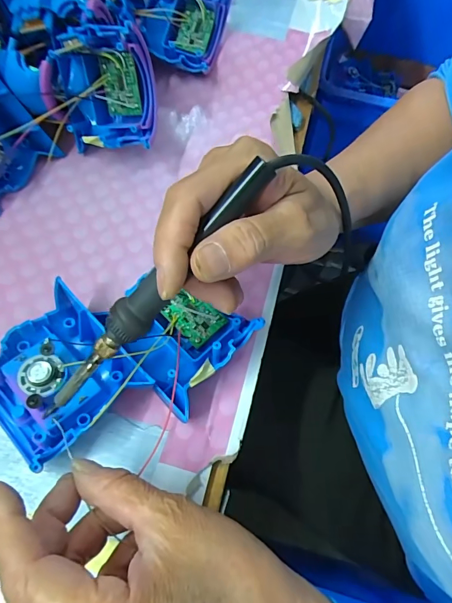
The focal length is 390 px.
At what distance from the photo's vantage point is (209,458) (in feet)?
0.83

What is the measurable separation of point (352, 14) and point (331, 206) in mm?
379

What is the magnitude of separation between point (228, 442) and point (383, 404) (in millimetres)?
106

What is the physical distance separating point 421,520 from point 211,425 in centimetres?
13.0

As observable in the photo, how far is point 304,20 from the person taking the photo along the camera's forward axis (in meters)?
0.41

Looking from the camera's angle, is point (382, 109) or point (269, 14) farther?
point (382, 109)

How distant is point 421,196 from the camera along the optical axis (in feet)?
0.84

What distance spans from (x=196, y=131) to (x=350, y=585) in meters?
0.41

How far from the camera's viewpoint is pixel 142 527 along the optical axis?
175mm

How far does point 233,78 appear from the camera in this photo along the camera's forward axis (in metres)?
0.39

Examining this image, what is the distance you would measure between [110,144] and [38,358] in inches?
7.22

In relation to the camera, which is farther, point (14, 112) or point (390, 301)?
point (14, 112)

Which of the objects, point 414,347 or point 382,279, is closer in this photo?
point 414,347

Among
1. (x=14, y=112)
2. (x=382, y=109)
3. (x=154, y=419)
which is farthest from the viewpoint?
(x=382, y=109)

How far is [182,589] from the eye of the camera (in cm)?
15.2

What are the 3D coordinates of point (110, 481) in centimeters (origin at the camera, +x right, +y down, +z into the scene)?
(-5.6, 8.7, 19.1)

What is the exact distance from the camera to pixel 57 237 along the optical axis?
317mm

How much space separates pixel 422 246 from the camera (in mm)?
240

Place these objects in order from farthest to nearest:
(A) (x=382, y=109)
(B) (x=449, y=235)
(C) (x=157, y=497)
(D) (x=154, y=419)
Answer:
(A) (x=382, y=109) → (D) (x=154, y=419) → (B) (x=449, y=235) → (C) (x=157, y=497)

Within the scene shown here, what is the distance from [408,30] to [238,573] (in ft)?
3.40

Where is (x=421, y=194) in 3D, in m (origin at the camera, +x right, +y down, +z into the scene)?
(0.128, -0.069, 0.257)

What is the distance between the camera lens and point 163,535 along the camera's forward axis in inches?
6.71

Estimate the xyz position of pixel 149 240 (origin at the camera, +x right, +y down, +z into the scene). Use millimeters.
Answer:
(-62, -49, 321)
